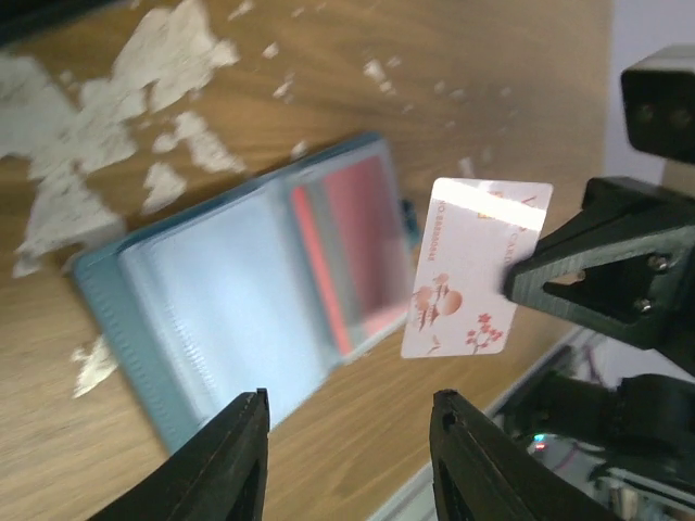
Query: what's the in-plane offset to the card at (x=483, y=225) from the tool tip's line
Tell me briefly.
Result: Roughly 5.6 cm to the right and 1.1 cm up.
Query: Is the card at (x=483, y=225) beyond where the jaws end up after a 6 cm advance along their pointing direction?
Result: Yes.
